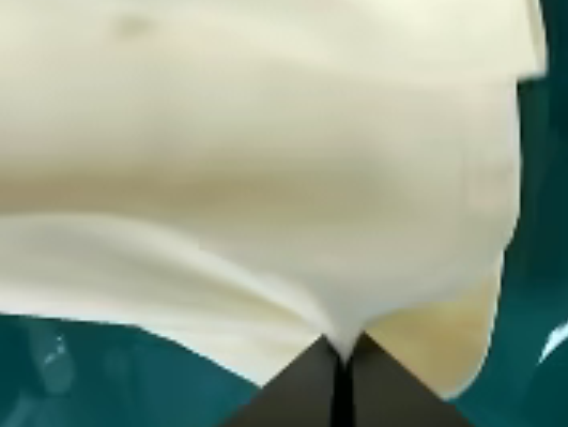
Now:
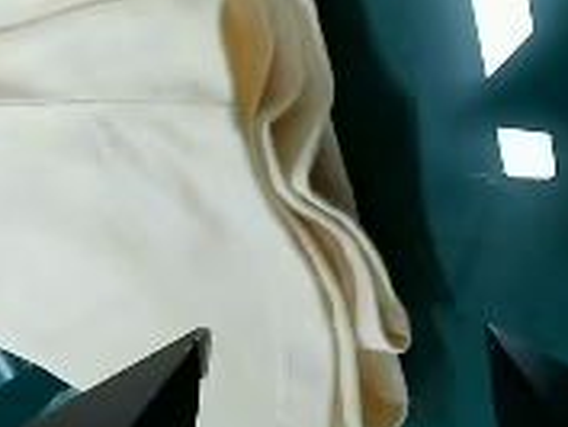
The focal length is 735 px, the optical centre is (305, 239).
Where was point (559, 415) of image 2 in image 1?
on the gripper
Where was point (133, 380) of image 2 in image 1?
on the gripper
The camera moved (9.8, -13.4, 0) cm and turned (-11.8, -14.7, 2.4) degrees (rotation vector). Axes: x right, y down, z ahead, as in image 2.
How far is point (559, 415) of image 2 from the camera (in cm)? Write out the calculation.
Same point in image 1: it moves with the camera, so can't triangulate
Depth ≈ 12.1 cm
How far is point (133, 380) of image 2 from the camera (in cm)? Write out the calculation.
Same point in image 1: it moves with the camera, so can't triangulate
Depth ≈ 13.8 cm
